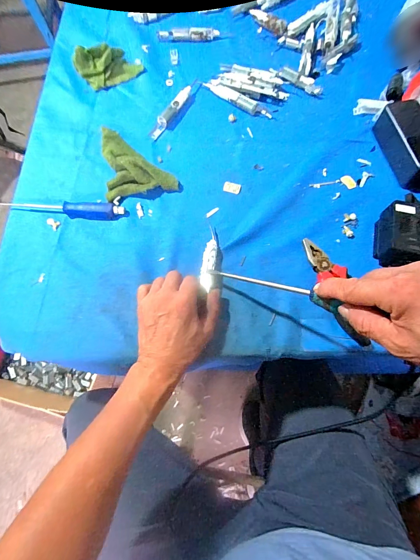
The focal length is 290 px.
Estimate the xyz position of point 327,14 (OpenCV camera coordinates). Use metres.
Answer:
(0.232, -0.524, 0.574)

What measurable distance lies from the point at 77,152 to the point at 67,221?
0.436 ft

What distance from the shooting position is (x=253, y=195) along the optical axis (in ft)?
1.486

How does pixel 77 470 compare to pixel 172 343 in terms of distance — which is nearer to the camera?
pixel 77 470

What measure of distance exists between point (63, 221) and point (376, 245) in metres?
0.464

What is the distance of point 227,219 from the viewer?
439 mm

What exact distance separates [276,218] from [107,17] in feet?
1.938

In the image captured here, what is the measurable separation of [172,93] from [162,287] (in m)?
0.394

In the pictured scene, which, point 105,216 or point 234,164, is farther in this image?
point 234,164

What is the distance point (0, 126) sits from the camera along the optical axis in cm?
107.6

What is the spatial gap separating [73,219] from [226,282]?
25.2 cm

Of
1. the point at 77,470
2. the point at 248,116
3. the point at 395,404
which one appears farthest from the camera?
the point at 395,404

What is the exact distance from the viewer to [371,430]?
2.702 feet

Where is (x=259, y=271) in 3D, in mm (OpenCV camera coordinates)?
(70, -12, 410)

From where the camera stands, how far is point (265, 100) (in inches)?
20.42

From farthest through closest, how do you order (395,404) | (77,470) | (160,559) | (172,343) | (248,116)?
(395,404)
(248,116)
(160,559)
(172,343)
(77,470)

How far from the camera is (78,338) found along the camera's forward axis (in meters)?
0.379

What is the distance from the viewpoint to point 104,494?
267 mm

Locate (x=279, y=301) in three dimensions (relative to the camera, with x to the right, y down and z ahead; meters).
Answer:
(0.095, 0.029, 0.396)

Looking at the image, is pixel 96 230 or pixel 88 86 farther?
pixel 88 86

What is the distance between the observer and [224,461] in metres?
0.873

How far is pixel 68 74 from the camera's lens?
0.544 m

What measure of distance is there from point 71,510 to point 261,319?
0.273 metres
